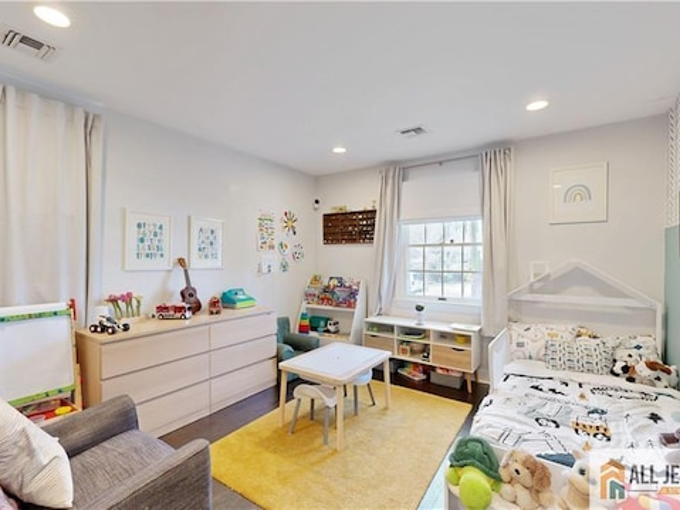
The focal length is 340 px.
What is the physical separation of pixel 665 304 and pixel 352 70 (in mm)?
3057

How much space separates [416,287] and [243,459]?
2.75 m

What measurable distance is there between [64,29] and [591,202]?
4.02 metres

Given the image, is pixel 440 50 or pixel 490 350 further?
pixel 490 350

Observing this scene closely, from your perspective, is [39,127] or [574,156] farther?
[574,156]

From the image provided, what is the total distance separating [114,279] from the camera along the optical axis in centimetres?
270

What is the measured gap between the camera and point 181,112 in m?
2.71

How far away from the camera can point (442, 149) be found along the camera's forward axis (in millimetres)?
3764

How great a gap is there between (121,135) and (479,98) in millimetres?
2814

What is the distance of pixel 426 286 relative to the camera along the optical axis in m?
4.22

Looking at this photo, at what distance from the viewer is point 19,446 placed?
41.8 inches

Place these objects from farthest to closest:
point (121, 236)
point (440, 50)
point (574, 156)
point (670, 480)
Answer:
point (574, 156)
point (121, 236)
point (440, 50)
point (670, 480)

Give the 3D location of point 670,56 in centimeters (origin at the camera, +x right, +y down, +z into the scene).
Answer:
(186, -113, 210)

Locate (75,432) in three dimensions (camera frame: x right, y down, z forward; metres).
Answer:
(-1.27, 0.85, 1.56)

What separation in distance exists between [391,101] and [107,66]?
1.89 metres

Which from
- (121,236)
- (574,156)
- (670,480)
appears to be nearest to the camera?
(670,480)

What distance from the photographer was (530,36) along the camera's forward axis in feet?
6.10

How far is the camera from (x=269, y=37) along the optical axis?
179 cm

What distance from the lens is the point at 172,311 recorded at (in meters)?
2.87

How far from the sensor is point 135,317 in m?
2.78

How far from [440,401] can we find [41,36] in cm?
387

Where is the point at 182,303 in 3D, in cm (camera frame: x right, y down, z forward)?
(-148, 45, 311)

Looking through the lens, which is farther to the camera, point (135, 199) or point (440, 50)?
point (135, 199)
